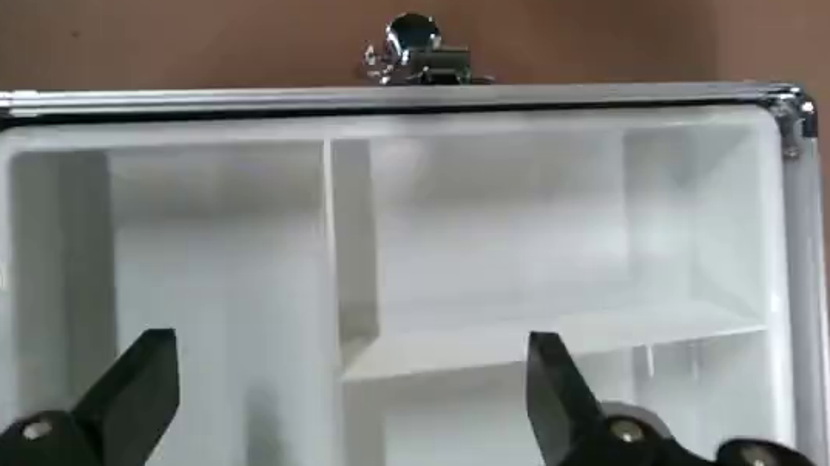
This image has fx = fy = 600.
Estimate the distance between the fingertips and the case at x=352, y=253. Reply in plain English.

1.8 inches from the fingertips.

